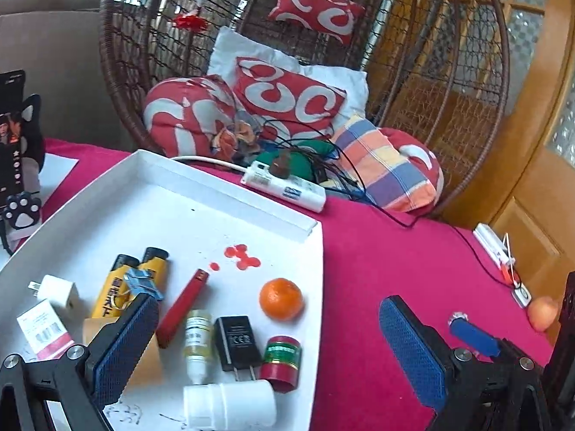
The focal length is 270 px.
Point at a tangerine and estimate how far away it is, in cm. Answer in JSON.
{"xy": [280, 296], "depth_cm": 23.0}
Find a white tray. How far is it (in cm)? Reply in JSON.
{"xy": [153, 201], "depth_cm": 30.1}
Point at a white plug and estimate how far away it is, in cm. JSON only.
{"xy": [61, 292], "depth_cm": 15.1}
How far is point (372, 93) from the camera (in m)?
0.866
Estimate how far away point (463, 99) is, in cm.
58.3
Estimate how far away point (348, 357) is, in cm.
23.2
